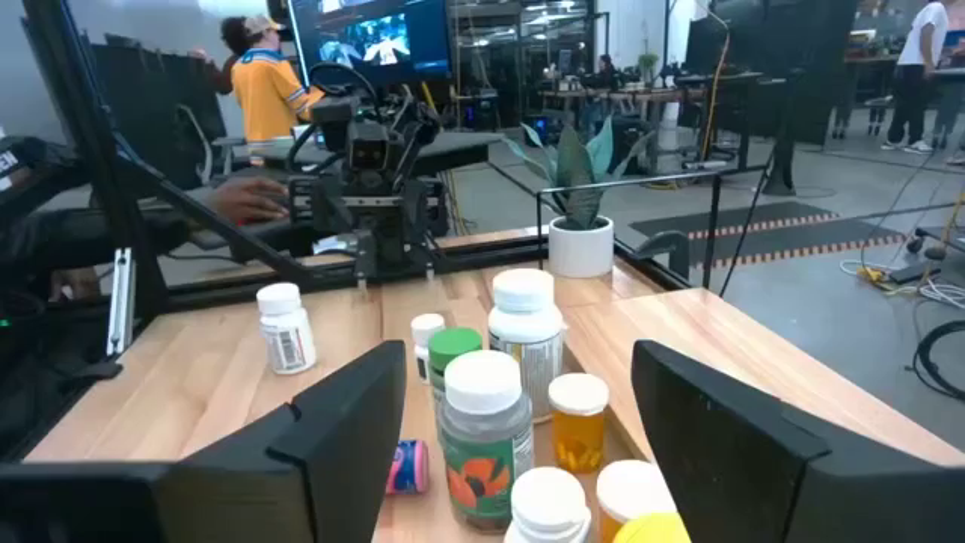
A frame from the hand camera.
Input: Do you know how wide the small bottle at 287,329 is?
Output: 0.048 m
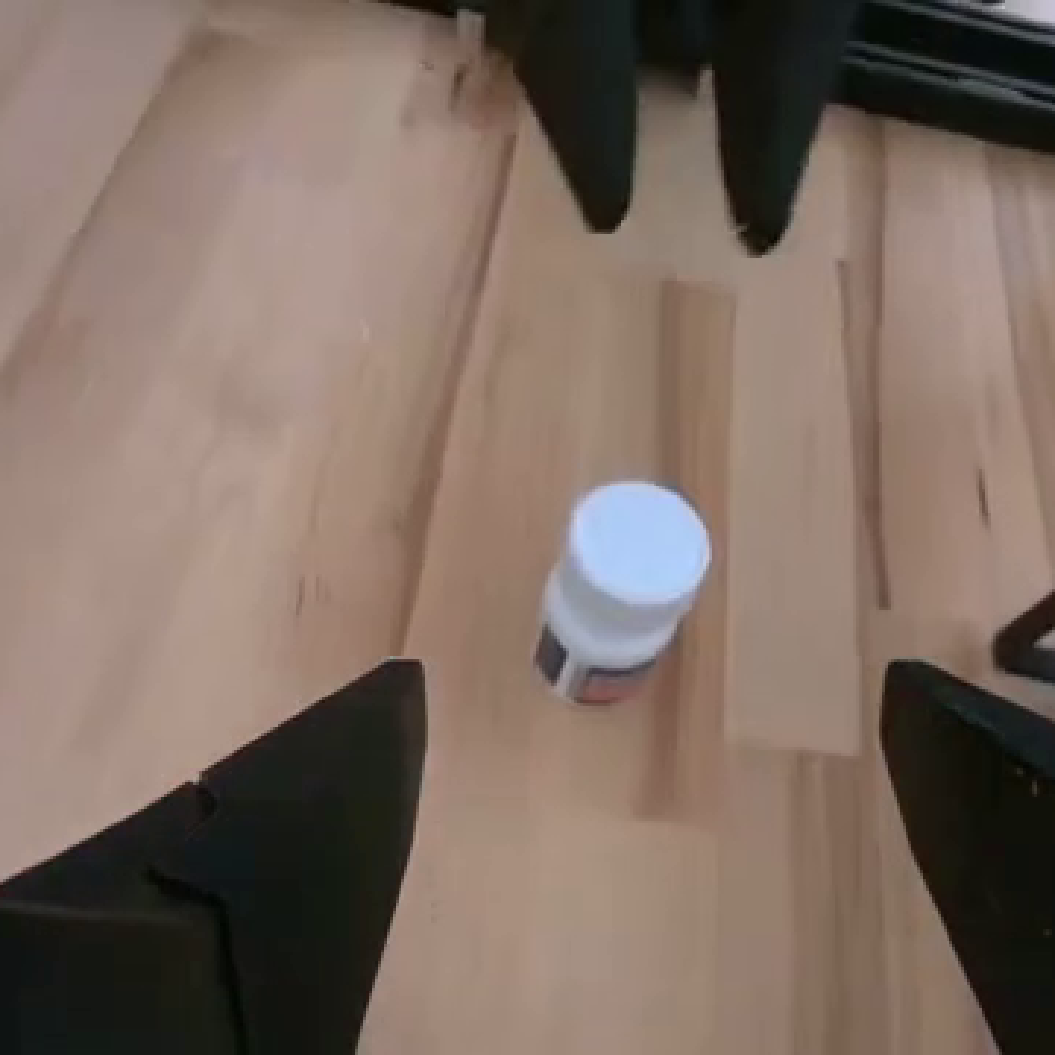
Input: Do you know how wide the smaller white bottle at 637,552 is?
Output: 0.031 m
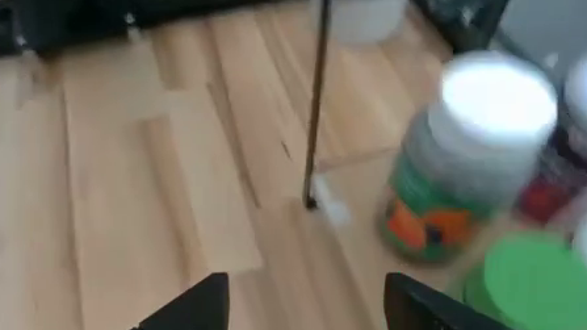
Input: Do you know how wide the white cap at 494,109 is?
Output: 0.048 m
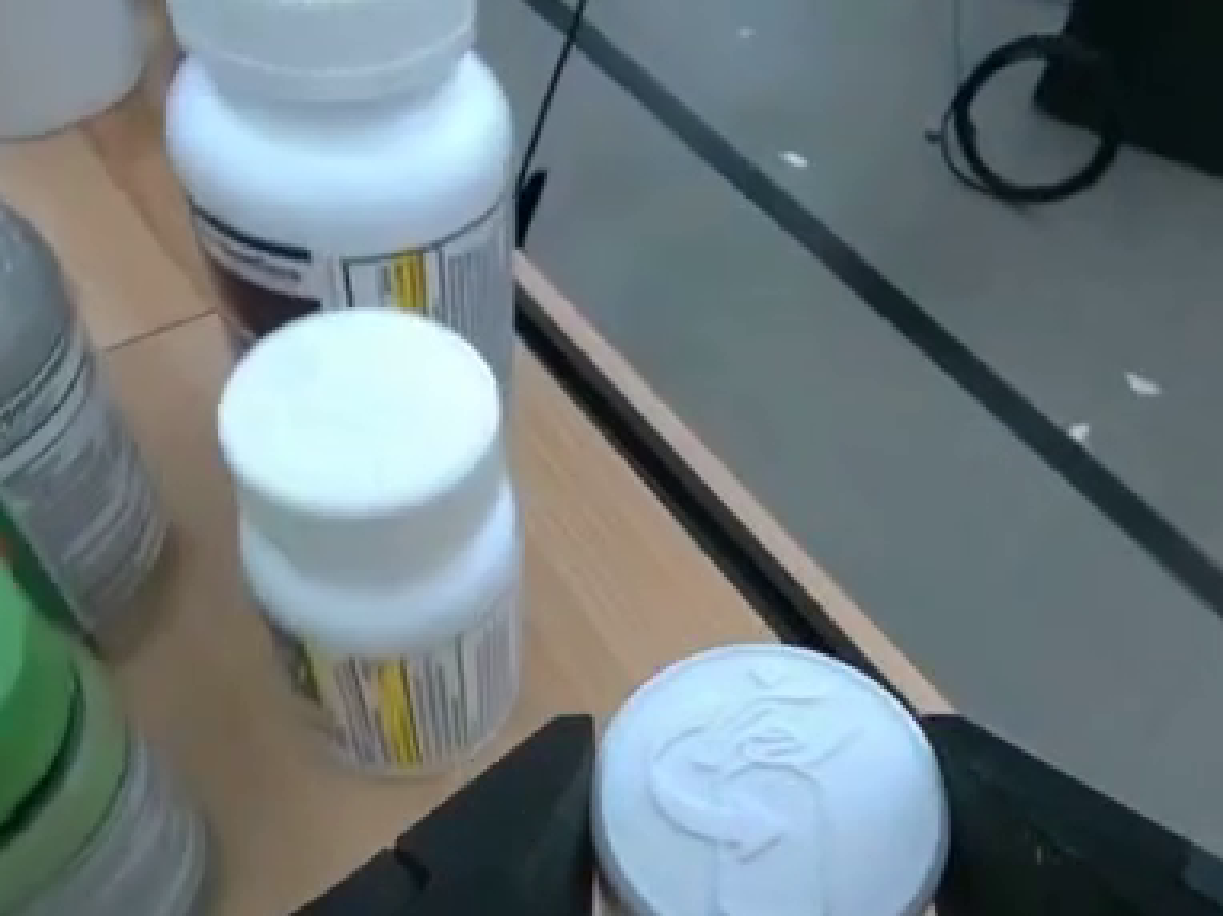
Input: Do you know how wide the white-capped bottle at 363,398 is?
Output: 0.046 m
